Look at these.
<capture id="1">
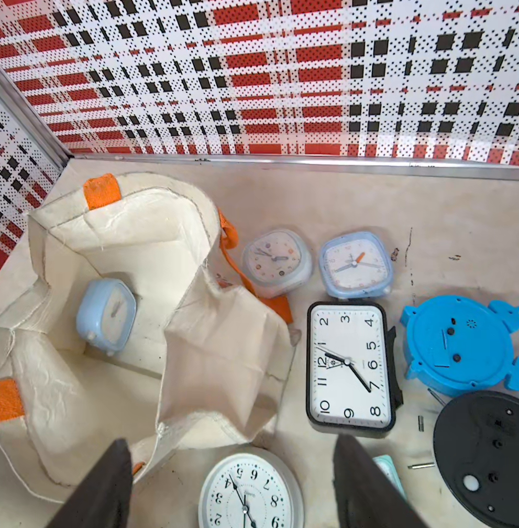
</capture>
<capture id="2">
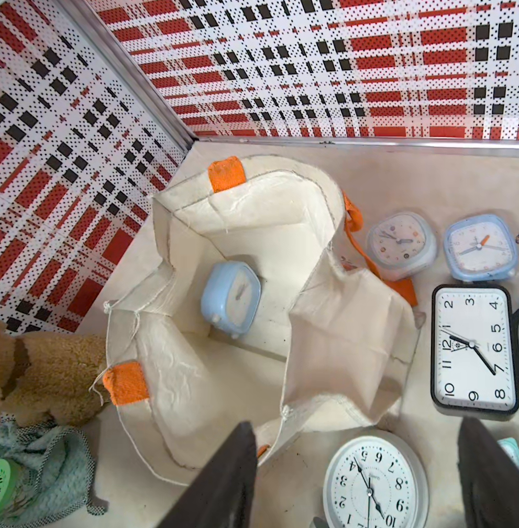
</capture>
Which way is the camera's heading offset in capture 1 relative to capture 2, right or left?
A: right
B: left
A
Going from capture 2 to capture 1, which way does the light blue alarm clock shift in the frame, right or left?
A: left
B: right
A
